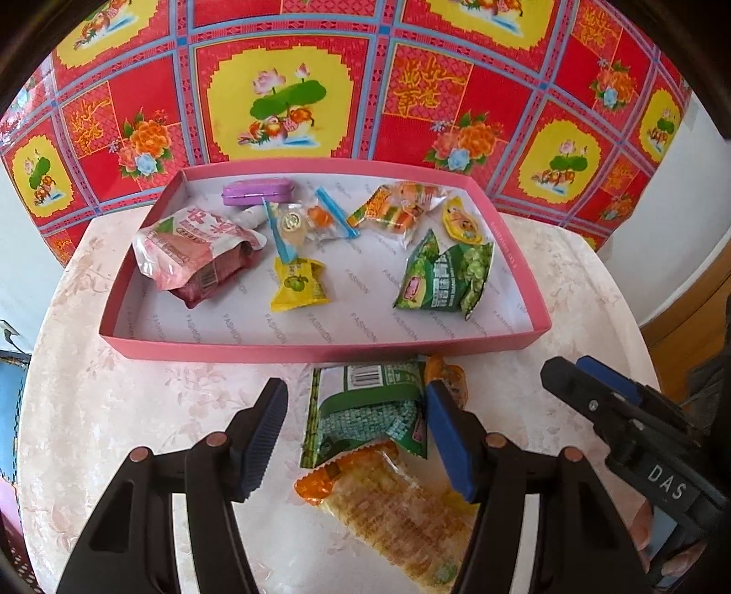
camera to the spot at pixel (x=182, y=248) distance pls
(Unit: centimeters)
13.7 centimetres

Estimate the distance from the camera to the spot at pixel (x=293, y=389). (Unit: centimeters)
14.6 centimetres

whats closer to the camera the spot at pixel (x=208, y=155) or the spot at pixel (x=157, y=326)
the spot at pixel (x=157, y=326)

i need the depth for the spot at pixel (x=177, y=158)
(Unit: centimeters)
18.6 centimetres

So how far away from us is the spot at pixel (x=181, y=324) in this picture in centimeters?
15.4 centimetres

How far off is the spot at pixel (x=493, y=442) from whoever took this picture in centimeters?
7.2 centimetres

